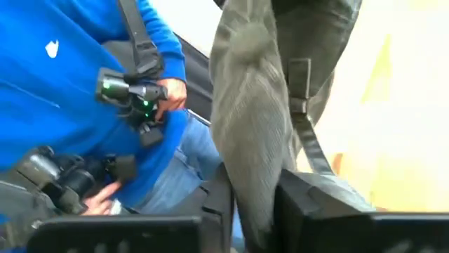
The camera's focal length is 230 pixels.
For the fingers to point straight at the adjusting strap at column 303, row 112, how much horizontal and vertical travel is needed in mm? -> Along its own axes, the gripper should go toward the adjusting strap at column 303, row 112 by 46 millimetres to the right and 6 millimetres up.
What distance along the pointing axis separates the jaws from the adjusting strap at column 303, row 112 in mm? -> To be level with the adjusting strap at column 303, row 112, the gripper must still advance 66 millimetres.
